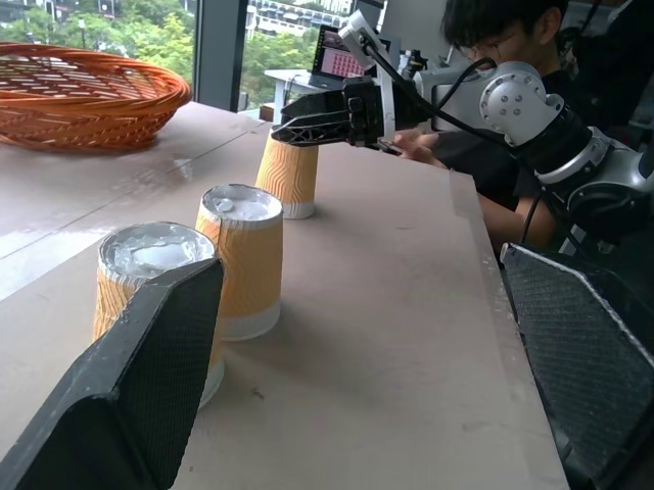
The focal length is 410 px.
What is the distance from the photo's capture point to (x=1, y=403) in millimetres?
191

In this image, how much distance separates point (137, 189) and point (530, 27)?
28.57 inches

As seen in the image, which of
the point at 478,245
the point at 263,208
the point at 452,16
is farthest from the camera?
the point at 452,16

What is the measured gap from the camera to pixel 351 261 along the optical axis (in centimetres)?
37.4

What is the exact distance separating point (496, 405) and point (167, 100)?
431 mm

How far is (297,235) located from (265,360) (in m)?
0.167

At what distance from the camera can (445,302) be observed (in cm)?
35.0

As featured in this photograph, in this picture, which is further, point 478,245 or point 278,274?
point 478,245

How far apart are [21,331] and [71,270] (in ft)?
0.207

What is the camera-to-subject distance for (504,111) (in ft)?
1.144

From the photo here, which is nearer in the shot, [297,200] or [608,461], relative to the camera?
[608,461]

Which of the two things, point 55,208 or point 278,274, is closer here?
point 278,274

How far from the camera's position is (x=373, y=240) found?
41.9 cm

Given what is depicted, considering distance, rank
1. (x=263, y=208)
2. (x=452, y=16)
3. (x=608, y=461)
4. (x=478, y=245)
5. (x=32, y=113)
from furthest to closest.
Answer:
(x=452, y=16), (x=478, y=245), (x=32, y=113), (x=263, y=208), (x=608, y=461)

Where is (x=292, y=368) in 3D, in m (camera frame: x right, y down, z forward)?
(-0.022, 0.076, 0.252)

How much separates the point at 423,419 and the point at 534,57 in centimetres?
78.2

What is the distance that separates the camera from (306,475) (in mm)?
196

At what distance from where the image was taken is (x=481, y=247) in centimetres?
45.7

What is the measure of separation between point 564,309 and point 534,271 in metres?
0.014

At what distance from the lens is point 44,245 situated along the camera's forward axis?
0.986ft

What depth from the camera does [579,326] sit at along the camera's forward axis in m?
0.072

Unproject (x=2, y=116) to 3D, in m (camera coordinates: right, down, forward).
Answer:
(-0.307, -0.123, 0.377)

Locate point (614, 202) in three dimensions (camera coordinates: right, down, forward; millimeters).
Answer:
(257, -39, 357)
